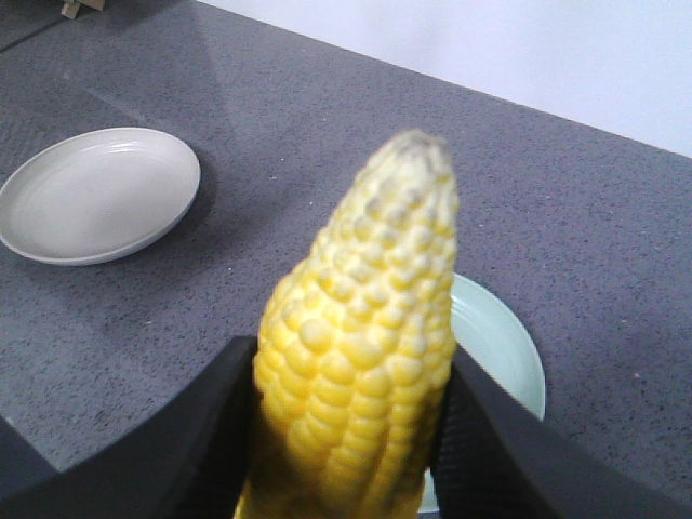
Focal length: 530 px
What distance separates the point at (370, 424) from the camera (inches)? A rough figure will do.
Answer: 4 inches
Range to the point at (252, 443) (inches)? A rough figure will do.
Answer: 4 inches
Please verify whether the lens is less than 6.7 inches from the point at (48, 455). Answer yes or no.
Answer: no
Where along the depth axis is the point at (575, 76), counting from the camera (inches)? A rough figure will do.
Answer: 24 inches
distance camera the point at (669, 278)
(Unit: inches) A rough figure will do.
Answer: 19 inches
I need to know: is the point at (449, 370) nearer the camera than the point at (93, 346) is? Answer yes or no.
Answer: yes
